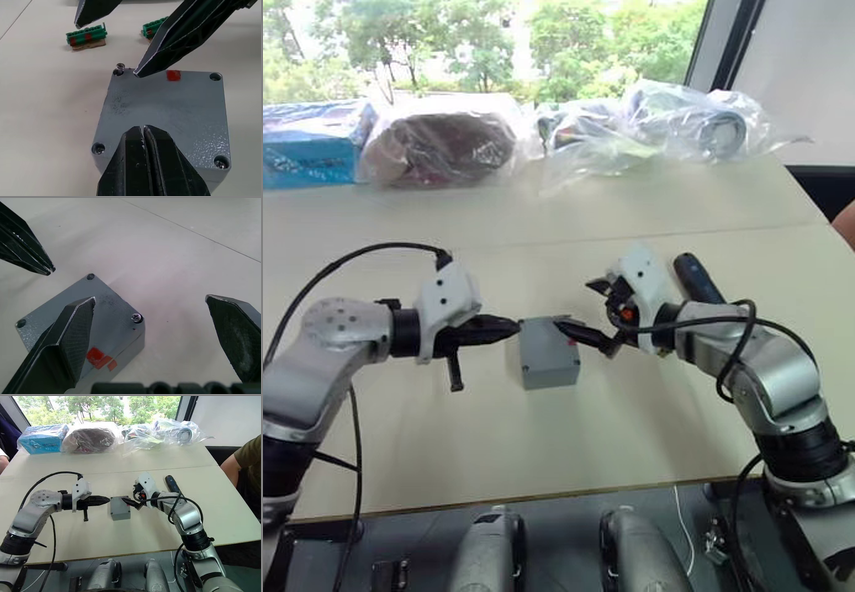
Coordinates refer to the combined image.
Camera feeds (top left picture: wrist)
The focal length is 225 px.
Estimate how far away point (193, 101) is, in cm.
14.3
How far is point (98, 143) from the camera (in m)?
0.134
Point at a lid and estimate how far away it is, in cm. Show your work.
Location: (166, 112)
Endpoints: (100, 114), (229, 134)
Size in pixels = sqrt((229 - 100)^2 + (134 - 114)^2) = 131 px
Physical size: about 7.8 cm
Distance from the camera = focal length * physical size / size in pixels = 225 * 7.8 / 131 = 13.4 cm
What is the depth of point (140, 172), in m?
0.064
